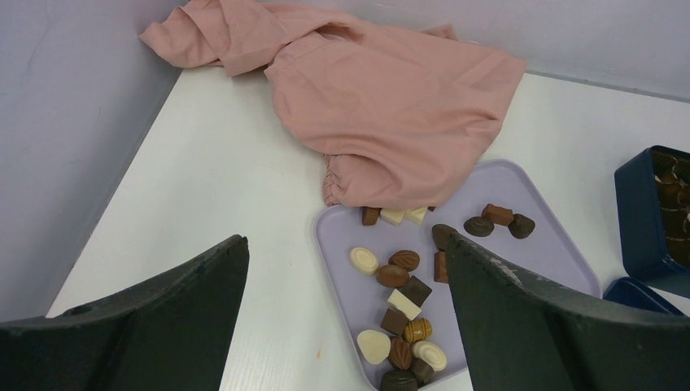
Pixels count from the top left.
Not the pixel distance, the real one: how far is the spot at pixel (329,34) from the spot at pixel (283,141)? ~0.169m
Give me the depth of the spot at pixel (521,15). ~0.560m
Distance of the spot at pixel (283,141) from camera < 0.8m? True or false? True
How far is the spot at pixel (514,358) from where the picture was taken? ~0.087m
